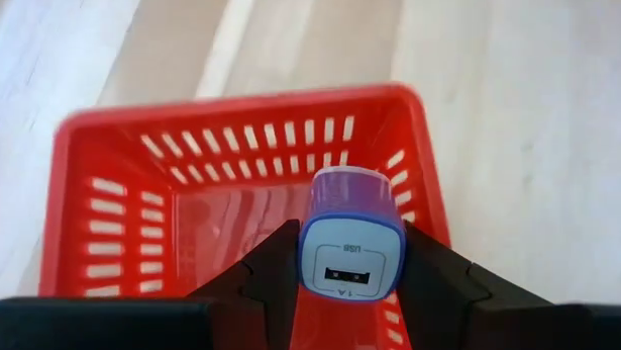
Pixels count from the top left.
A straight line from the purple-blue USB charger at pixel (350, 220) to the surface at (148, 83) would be 14.0cm long.
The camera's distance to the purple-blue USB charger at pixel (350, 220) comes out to 8.2cm.
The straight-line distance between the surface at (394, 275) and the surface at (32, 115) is 18.7cm.
